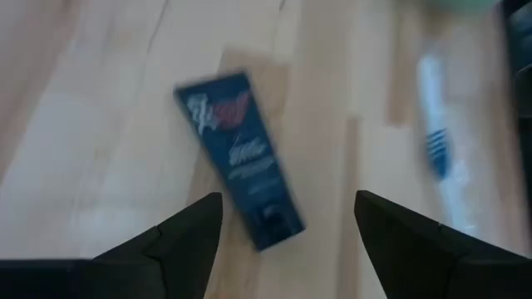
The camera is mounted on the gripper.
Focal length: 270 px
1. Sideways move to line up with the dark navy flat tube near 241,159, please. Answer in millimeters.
left 24mm
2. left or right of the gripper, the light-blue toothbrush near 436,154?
right
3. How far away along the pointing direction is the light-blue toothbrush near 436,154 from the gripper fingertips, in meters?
approx. 0.093m
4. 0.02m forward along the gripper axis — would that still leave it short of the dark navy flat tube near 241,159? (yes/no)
yes
